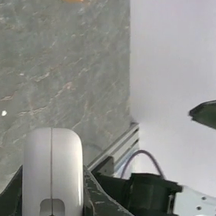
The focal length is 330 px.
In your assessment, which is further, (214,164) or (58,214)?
(214,164)

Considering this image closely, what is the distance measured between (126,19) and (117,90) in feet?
0.502

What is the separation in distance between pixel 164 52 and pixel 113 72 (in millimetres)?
184

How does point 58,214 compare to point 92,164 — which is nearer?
point 58,214

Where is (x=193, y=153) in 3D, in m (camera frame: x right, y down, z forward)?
(0.205, 0.114, 0.845)

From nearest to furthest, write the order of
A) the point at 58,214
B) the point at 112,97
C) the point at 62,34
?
the point at 58,214
the point at 62,34
the point at 112,97

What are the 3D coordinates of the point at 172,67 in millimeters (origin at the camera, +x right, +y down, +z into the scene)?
(146, -94, 811)

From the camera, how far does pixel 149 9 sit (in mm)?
797

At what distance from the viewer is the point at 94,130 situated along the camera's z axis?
2.019 ft

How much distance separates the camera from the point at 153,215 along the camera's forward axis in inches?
20.40

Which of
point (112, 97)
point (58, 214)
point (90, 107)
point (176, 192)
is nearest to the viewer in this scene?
point (58, 214)

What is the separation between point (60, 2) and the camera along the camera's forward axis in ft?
1.520

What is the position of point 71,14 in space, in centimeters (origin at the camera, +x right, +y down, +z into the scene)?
(-5.5, -13.9, 49.6)

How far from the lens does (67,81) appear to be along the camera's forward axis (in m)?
0.500

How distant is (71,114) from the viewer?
519 millimetres

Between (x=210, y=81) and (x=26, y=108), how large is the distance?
512mm

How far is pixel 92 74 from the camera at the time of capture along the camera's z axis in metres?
0.587

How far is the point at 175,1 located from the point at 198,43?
0.105 meters

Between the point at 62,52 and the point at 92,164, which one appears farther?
the point at 92,164

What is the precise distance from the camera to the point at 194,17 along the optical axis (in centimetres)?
77.1

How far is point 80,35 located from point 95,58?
0.073 metres

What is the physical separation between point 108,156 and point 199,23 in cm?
35.6

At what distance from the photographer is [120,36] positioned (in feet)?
2.312
